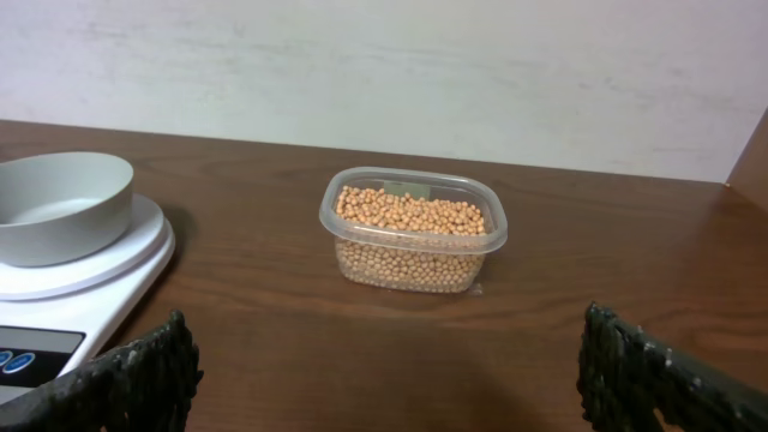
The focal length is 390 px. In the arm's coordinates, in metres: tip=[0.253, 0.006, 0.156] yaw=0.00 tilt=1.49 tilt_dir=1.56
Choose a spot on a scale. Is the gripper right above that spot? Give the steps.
Scale: at (67, 301)
Spot straight below the gripper: below the picture
Offset right in the picture: about -0.219 m
Offset up in the picture: about 0.144 m
Picture right, in the arm's axes = (cos(yaw), sin(yaw)) = (cos(0.00), sin(0.00)) = (1.000, 0.000)
Picture up, in the arm's axes = (-sin(yaw), cos(yaw)) = (0.000, 1.000)
Move = offset right * picture right + offset up * picture up = -0.219 * (1.000, 0.000) + 0.144 * (0.000, 1.000) = (-0.219, 0.144) m
New position = tip + move = (0.253, 0.006) + (-0.219, 0.144) = (0.034, 0.150) m
Length of the move = sqrt((-0.219)^2 + 0.144^2) = 0.262 m
Lined up (within 0.02 m)? 0.262 >= 0.02, so no
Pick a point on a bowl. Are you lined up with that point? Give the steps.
Bowl: at (65, 190)
Spot straight below the gripper: below the picture
Offset right in the picture: about -0.277 m
Offset up in the picture: about 0.243 m
Picture right, in the arm's axes = (cos(yaw), sin(yaw)) = (cos(0.00), sin(0.00)) = (1.000, 0.000)
Picture up, in the arm's axes = (-sin(yaw), cos(yaw)) = (0.000, 1.000)
Move = offset right * picture right + offset up * picture up = -0.277 * (1.000, 0.000) + 0.243 * (0.000, 1.000) = (-0.277, 0.243) m
New position = tip + move = (0.253, 0.006) + (-0.277, 0.243) = (-0.024, 0.249) m
Length of the move = sqrt((-0.277)^2 + 0.243^2) = 0.368 m
Lined up (within 0.02 m)? 0.368 >= 0.02, so no
